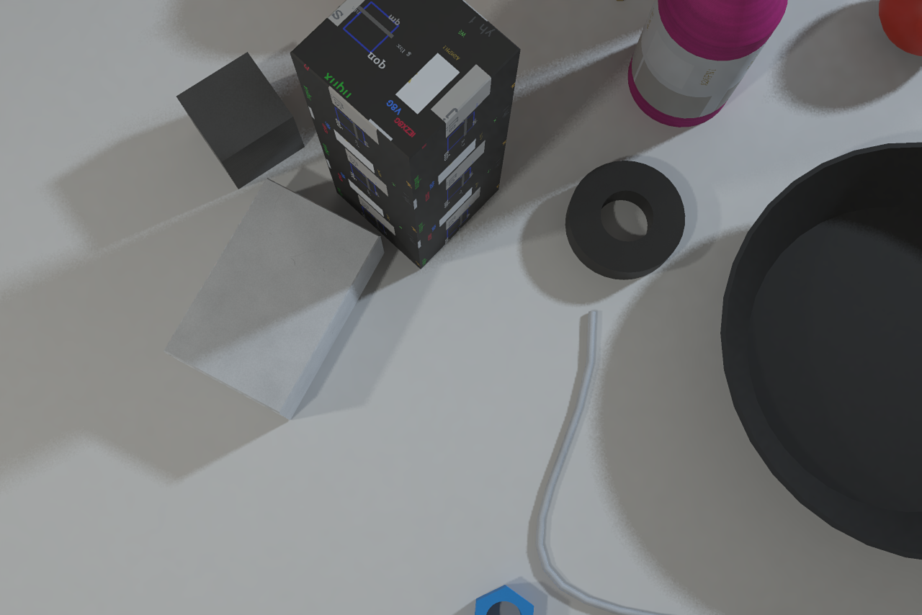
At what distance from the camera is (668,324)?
0.616m

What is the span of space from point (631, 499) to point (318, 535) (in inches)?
7.25

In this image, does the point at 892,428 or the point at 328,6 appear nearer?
the point at 892,428

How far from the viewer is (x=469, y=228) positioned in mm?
627

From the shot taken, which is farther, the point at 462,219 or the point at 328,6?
the point at 328,6

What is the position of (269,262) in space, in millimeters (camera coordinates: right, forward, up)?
(-110, 581, 26)

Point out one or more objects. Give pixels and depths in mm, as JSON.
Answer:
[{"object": "block", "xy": [242, 119], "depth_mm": 587}, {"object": "box", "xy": [410, 113], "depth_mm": 435}]

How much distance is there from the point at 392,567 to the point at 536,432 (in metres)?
0.115

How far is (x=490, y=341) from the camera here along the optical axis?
613 mm

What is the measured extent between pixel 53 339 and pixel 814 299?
18.14 inches

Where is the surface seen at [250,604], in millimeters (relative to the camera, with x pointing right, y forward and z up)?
(-121, 580, -170)

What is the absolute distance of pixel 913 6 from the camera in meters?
0.609

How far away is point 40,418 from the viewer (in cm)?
60.0

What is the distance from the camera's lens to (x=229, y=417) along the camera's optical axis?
60.1 centimetres

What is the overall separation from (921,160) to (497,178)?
25.2 centimetres

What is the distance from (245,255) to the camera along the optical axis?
581 millimetres

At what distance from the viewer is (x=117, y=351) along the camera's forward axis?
608mm
